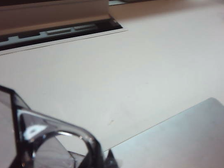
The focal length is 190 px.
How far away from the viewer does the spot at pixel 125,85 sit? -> 16.0 inches
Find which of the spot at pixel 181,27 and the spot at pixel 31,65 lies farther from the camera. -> the spot at pixel 181,27
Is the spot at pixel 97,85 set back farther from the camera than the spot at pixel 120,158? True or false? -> true
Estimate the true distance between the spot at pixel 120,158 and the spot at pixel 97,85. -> 6.6 inches
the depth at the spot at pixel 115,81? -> 16.2 inches
